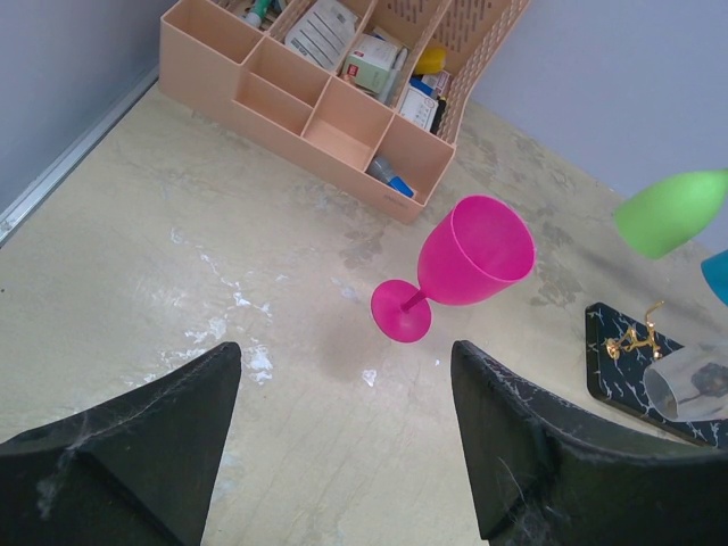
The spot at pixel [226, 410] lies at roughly 13.4 centimetres from the camera.
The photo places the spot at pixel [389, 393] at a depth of 44.8 centimetres.
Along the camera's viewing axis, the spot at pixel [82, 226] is 39.2 centimetres out.
